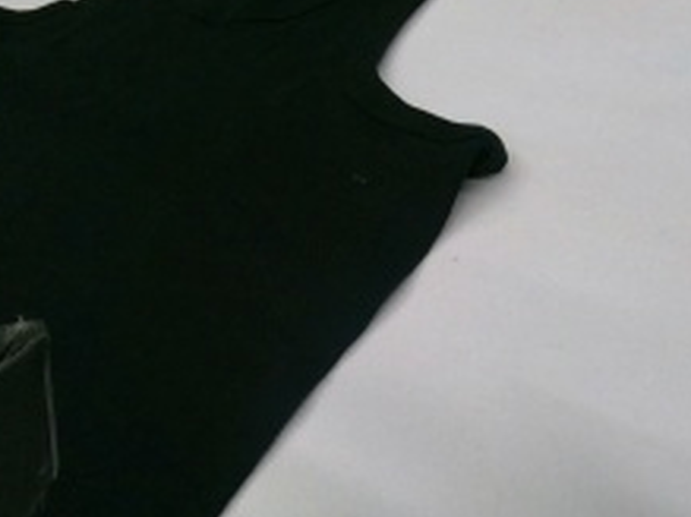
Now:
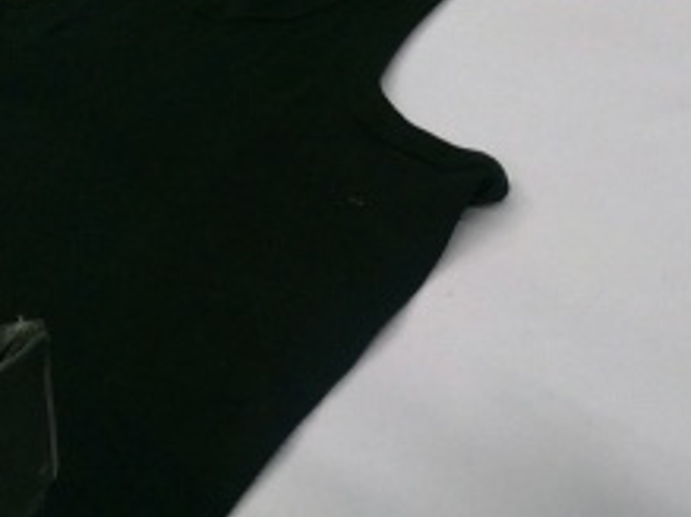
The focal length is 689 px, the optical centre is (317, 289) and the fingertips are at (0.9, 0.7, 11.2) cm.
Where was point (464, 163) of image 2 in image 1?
[462, 136]
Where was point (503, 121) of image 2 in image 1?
[499, 97]
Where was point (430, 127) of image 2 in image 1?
[428, 107]
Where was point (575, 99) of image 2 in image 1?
[568, 72]
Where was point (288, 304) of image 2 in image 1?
[294, 282]
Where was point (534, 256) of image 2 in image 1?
[535, 221]
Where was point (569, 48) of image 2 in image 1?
[560, 27]
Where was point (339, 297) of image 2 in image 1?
[344, 272]
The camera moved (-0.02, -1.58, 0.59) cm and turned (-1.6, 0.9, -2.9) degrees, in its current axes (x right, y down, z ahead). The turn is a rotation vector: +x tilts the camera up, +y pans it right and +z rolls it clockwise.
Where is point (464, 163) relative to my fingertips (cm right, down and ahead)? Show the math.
In image 1: (462, 136)
Lens distortion: small
Without the rotation = (462, 136) rotated by (1.6, -0.9, 2.9) degrees = (460, 124)
Disparity in y = 124 - 163 = -39 px
Pixels from centre = 124 - 289 = -165 px
Depth = (focal length × move down - pixels from centre × move ahead) / disparity = (689 × (-1.58) - (-165) × 0.59) / (-39) = (-1088.62 - (-97.35)) / (-39) = -991.27 / (-39) = 25.4 cm
Right of the camera = (x - centre x) × depth / focal length = (464 - 317) × 25.4 / 689 = 5.4 cm
Down from the camera = (y - centre y) × depth / focal length = (163 - 289) × 25.4 / 689 = -4.6 cm
From the fingertips = (right, down, depth) - fingertips = (5.4, -4.6, 25.4) - (0.9, 0.7, 11.2) = (4.5, -5.3, 14.2) cm
Between the fingers? no
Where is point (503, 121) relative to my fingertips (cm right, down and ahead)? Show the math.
In image 1: (499, 97)
Lens distortion: small
Without the rotation = (499, 97) rotated by (1.6, -0.9, 2.9) degrees = (499, 86)
Disparity in y = 86 - 121 = -35 px
Pixels from centre = 86 - 289 = -203 px
Depth = (focal length × move down - pixels from centre × move ahead) / disparity = (689 × (-1.58) - (-203) × 0.59) / (-35) = (-1088.62 - (-119.77)) / (-35) = -968.85 / (-35) = 27.7 cm
Right of the camera = (x - centre x) × depth / focal length = (503 - 317) × 27.7 / 689 = 7.5 cm
Down from the camera = (y - centre y) × depth / focal length = (121 - 289) × 27.7 / 689 = -6.8 cm
From the fingertips = (right, down, depth) - fingertips = (7.5, -6.8, 27.7) - (0.9, 0.7, 11.2) = (6.6, -7.5, 16.5) cm
Between the fingers? no
